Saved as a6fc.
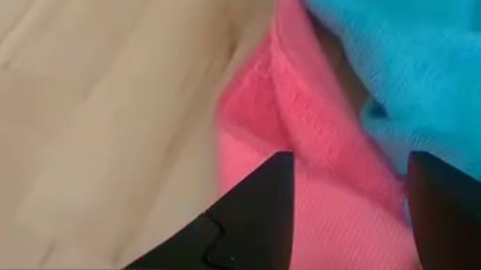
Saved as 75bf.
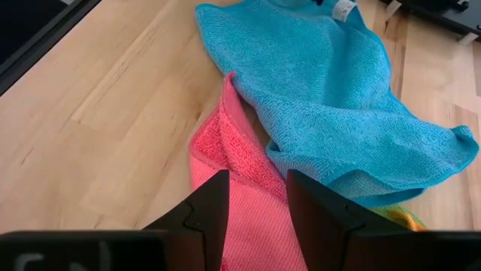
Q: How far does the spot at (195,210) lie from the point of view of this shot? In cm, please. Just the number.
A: 6.8
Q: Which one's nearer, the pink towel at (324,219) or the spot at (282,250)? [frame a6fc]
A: spot at (282,250)
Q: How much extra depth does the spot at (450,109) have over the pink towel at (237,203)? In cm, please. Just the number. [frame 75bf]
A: 9.4
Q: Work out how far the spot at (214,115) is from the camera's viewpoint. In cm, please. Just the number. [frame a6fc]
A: 21.6
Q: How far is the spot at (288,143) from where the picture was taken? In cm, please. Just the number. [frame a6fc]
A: 20.2
